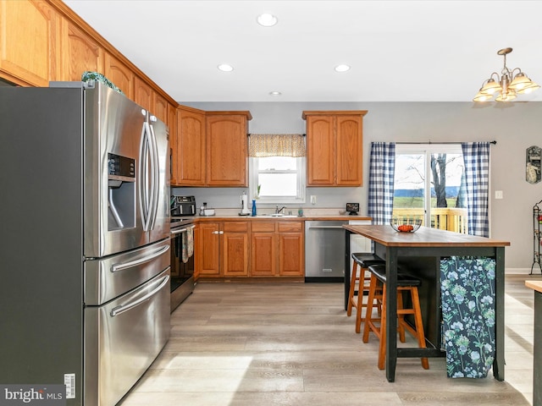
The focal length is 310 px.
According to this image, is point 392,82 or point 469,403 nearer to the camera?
point 469,403

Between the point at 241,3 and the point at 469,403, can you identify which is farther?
the point at 241,3

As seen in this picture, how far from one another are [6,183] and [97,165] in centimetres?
44

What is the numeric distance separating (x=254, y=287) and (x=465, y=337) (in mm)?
2651

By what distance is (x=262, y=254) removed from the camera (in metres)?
4.27

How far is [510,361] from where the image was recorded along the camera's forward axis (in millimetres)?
2189

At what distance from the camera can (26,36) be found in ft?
6.16

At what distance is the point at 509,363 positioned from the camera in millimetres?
2168

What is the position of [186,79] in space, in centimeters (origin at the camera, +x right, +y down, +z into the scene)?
(-106, -157, 389)

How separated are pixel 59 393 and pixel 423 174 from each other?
506 centimetres

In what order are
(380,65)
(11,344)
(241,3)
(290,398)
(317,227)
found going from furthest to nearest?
1. (317,227)
2. (380,65)
3. (241,3)
4. (290,398)
5. (11,344)

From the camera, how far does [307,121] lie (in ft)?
14.9

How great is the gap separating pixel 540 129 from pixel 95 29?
6109 mm

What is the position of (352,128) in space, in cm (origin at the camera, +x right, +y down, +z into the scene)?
(119, -108, 450)

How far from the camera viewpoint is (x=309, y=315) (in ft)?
10.0

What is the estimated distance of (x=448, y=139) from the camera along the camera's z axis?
15.9 ft

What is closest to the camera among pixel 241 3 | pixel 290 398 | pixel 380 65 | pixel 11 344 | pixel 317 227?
pixel 11 344

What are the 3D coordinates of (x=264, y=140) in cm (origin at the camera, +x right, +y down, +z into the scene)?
(-10, -97, 480)

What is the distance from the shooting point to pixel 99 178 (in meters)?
1.56

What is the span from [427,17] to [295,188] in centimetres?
289

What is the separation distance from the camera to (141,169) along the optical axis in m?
1.95

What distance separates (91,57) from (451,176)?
498 cm
